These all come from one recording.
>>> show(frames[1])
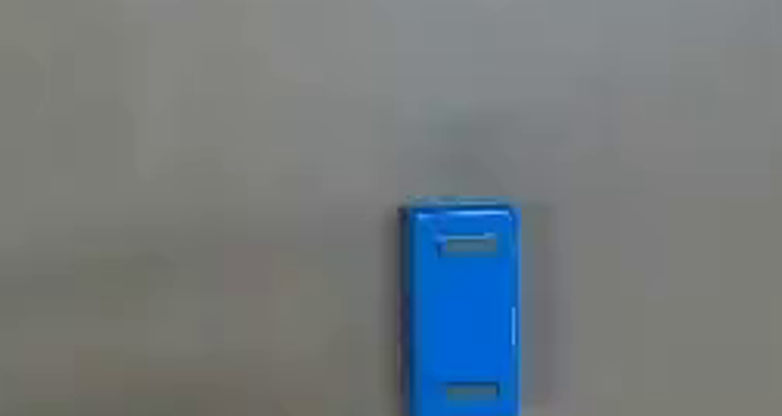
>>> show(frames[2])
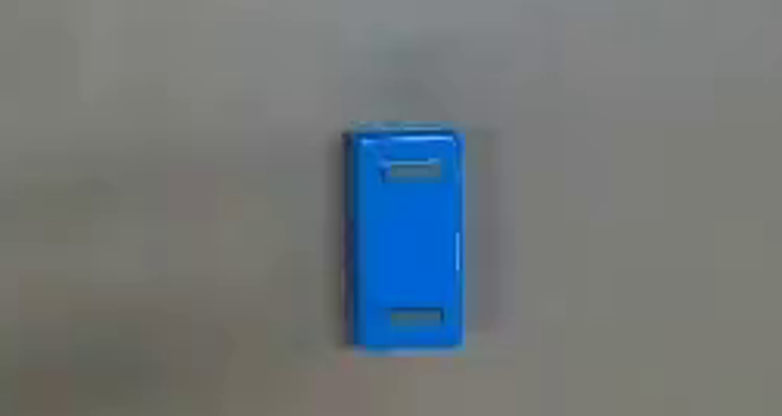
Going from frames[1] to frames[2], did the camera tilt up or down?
down
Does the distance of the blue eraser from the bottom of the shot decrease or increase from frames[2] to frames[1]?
decrease
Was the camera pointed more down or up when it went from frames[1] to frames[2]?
down
